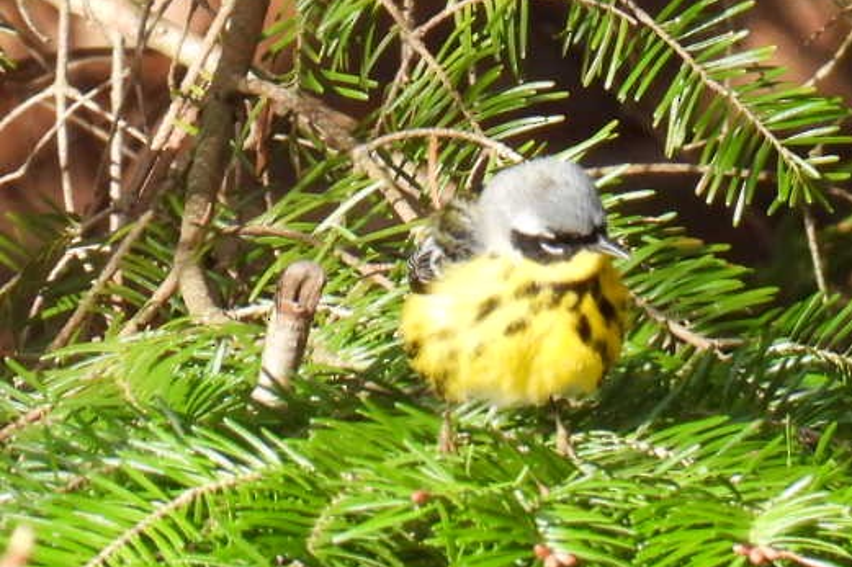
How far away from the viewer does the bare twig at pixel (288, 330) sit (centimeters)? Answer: About 53.4 centimeters.
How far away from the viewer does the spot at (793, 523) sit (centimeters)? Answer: About 46.3 centimeters.
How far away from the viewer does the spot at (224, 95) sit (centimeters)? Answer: About 68.8 centimeters.
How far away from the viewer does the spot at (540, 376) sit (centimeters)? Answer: About 61.6 centimeters.
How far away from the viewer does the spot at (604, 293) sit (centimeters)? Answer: About 63.9 centimeters.
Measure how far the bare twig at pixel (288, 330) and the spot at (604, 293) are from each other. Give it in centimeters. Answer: About 12.9 centimeters.
